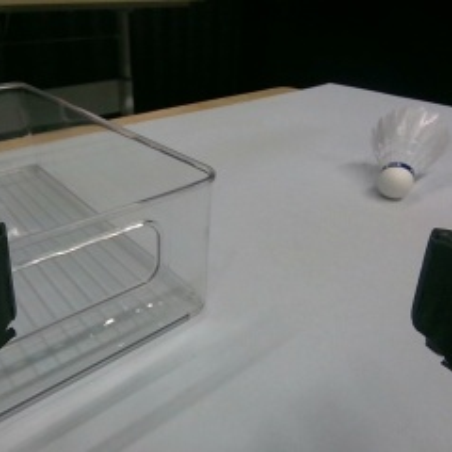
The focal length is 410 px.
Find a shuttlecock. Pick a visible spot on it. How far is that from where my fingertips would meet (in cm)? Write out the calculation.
Where the fingertips would meet: at (212, 249), depth ≈ 11.2 cm
Shuttlecock: at (405, 149), depth ≈ 33.2 cm
Ahead = object depth - fingertip depth = 33.2 - 11.2 = 22.0 cm
Right of the fingertips ≈ 18.0 cm
Down from the fingertips ≈ -6.9 cm
Distance = √(ahead² + right² + down²) = √(22.0² + 18.0² + (-6.9)²) = 29.3 cm
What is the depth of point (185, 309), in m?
0.202
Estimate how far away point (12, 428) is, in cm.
15.4
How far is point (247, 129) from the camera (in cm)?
47.9
